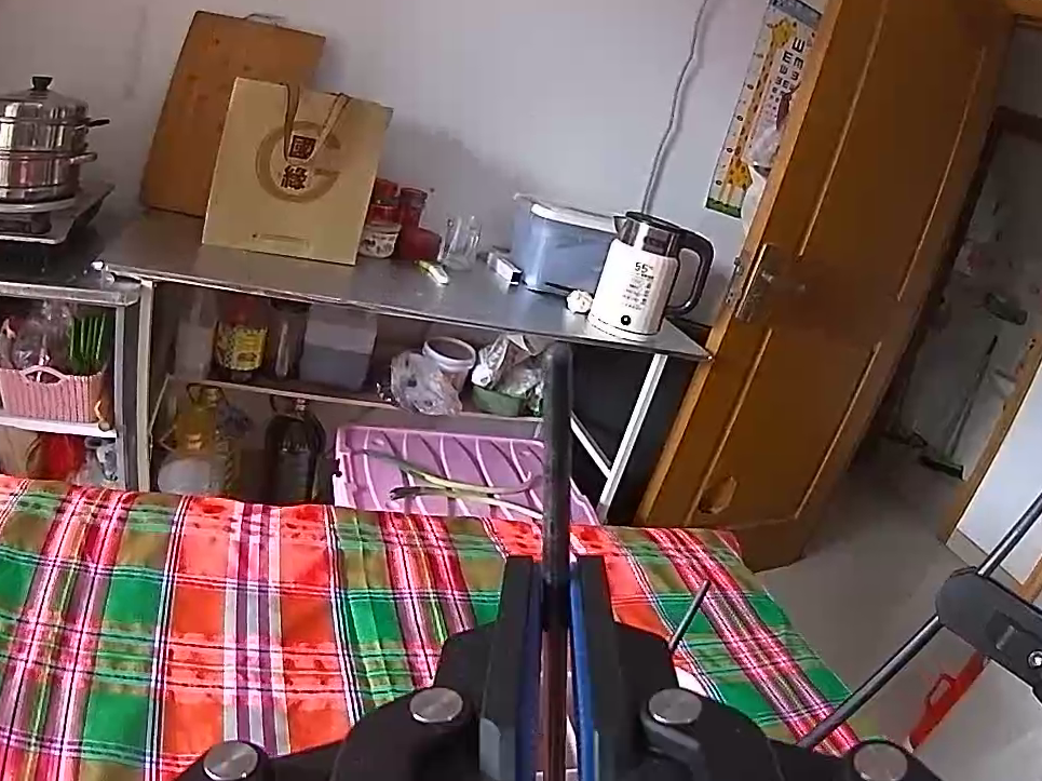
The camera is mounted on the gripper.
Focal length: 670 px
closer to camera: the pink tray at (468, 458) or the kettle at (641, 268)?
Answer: the kettle
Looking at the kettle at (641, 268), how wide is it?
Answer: 21.3 centimetres
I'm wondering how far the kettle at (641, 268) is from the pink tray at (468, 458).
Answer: 58.5 centimetres
